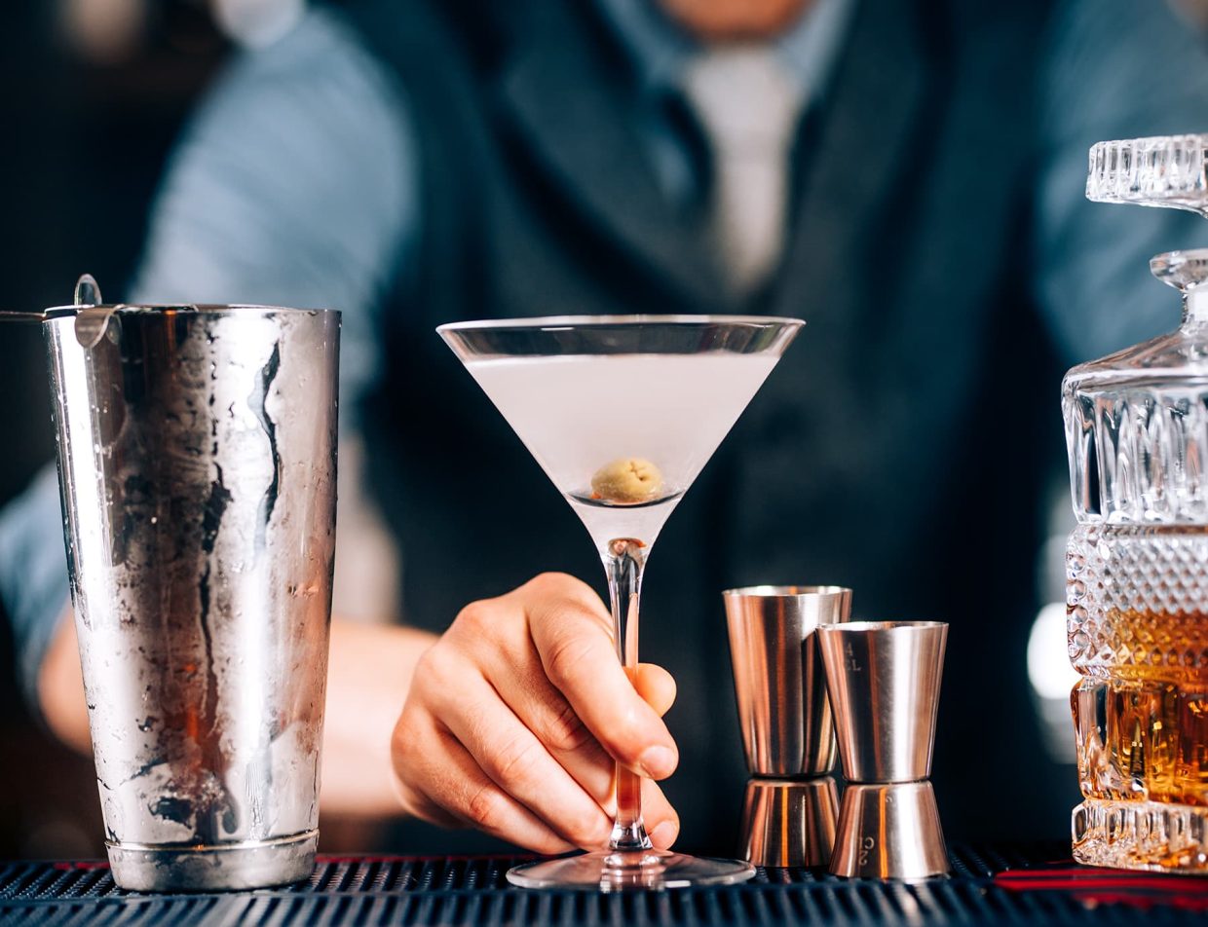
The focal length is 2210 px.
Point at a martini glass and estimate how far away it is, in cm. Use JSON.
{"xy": [624, 484], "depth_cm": 69.3}
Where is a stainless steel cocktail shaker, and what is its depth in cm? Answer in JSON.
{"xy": [198, 577], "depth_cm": 65.7}
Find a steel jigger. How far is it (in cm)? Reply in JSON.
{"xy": [785, 721], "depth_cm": 69.1}
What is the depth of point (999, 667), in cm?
89.3
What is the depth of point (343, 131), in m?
0.895
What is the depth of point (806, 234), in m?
0.895
